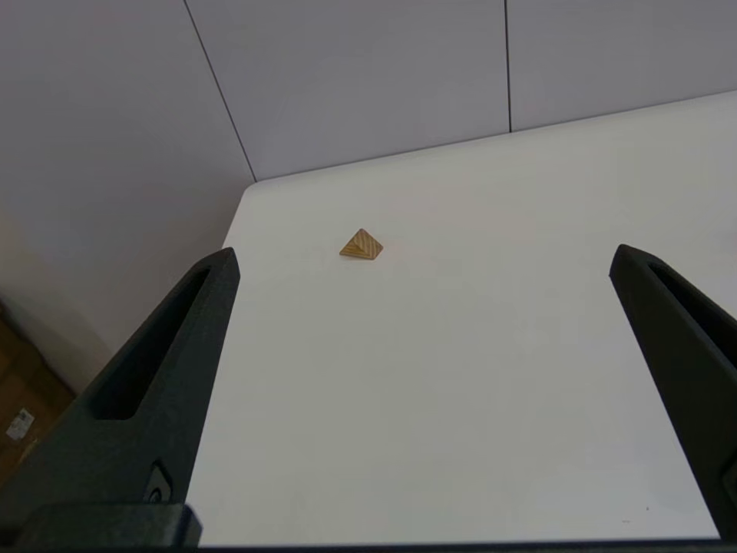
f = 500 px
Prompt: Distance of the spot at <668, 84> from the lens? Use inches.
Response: I'd say 27.6 inches.

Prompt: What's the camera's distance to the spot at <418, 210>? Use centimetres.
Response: Around 62.3 centimetres.

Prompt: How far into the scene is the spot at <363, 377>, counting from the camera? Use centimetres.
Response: The camera is 42.9 centimetres from the spot at <363, 377>.

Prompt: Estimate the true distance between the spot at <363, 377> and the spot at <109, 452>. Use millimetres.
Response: It comes to 367 millimetres.

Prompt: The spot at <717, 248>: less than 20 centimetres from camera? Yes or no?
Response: no

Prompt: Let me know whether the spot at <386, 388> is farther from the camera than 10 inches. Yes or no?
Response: yes

